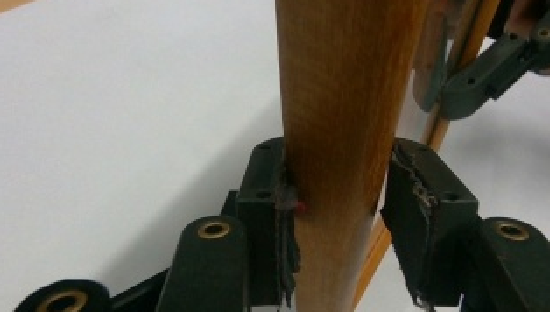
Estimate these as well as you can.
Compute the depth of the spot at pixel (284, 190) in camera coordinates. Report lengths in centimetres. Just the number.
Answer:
9.0
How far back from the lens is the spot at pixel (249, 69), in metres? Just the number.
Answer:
0.331
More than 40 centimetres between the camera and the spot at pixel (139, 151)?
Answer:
No
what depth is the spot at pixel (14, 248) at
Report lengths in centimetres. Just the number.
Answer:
20.4
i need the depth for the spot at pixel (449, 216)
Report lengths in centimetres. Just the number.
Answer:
7.1
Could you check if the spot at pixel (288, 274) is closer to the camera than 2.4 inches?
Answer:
No
